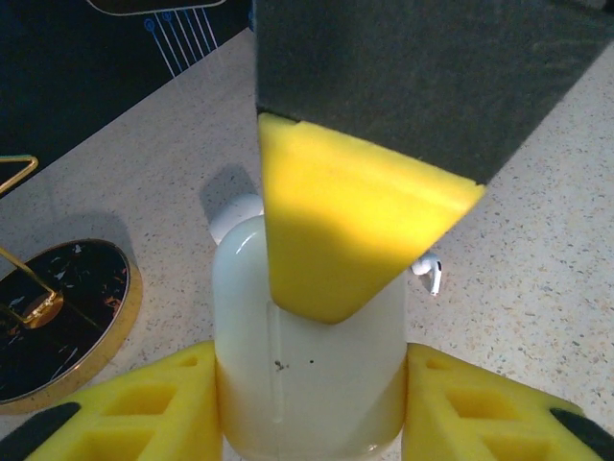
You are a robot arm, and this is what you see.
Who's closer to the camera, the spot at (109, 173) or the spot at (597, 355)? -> The spot at (597, 355).
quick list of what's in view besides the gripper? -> glossy white rounded object, white earbud, round black base with gold rim and gold wire, speckled surface, dark panel with blue lines
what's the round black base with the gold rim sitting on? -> on the speckled surface
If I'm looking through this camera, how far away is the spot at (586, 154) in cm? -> 34.2 cm.
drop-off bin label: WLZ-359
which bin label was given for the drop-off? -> The drop-off bin label is WLZ-359.
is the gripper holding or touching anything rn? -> Yes, its yellow fingers are around a glossy white rounded object.
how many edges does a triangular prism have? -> A triangular prism has 9 edges.
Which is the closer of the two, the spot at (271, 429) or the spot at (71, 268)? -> The spot at (271, 429).
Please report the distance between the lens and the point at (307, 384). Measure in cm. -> 7.6 cm.
